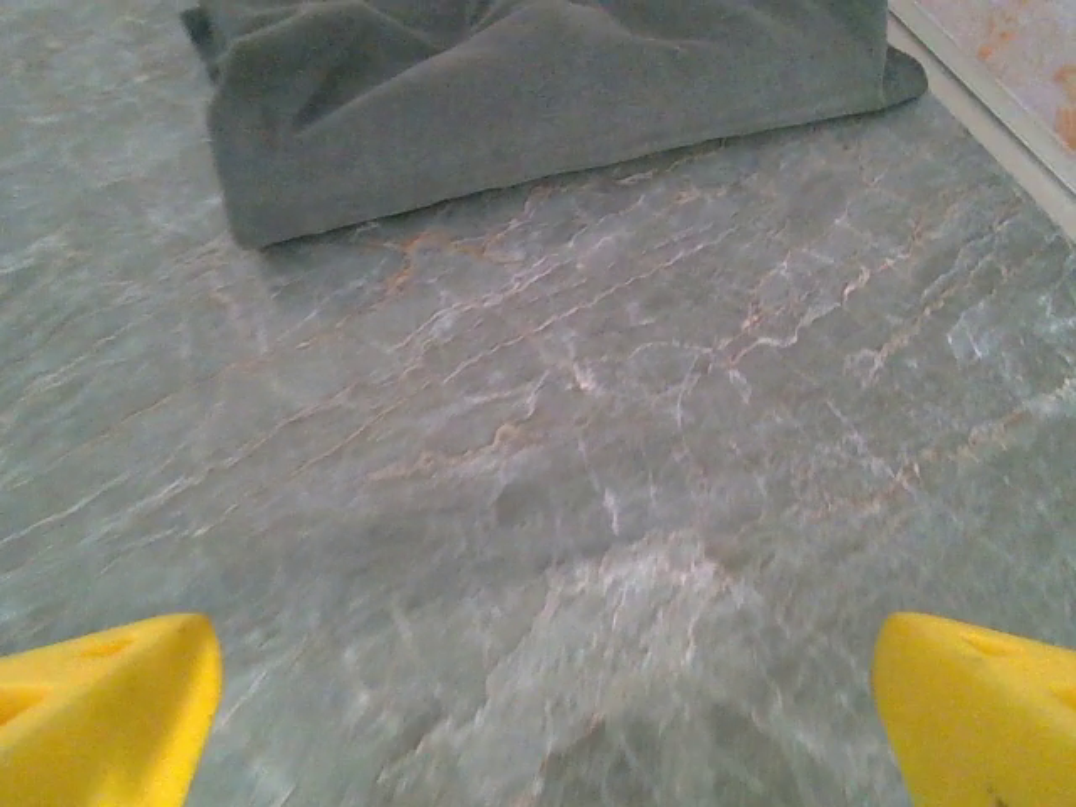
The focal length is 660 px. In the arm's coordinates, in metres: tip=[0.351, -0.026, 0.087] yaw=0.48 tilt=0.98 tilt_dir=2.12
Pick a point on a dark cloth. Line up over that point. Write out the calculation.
Dark cloth: at (357, 110)
Going straight down, the gripper lands at: (576, 699)
Offset right in the image ≈ -0.067 m
Offset up in the image ≈ 0.177 m
Image right, in the arm's axes = (cos(yaw), sin(yaw)) = (cos(0.48), sin(0.48)) = (0.887, 0.462)
Image up, in the arm's axes = (-sin(yaw), cos(yaw)) = (-0.462, 0.887)
Move = offset right * image right + offset up * image up = -0.067 * (0.887, 0.462) + 0.177 * (-0.462, 0.887) = (-0.141, 0.126) m
New position = tip + move = (0.351, -0.026) + (-0.141, 0.126) = (0.210, 0.100) m
Distance to move = sqrt((-0.141)^2 + 0.126^2) = 0.189 m
Already lined up (within 0.02 m)? 0.189 >= 0.02, so no
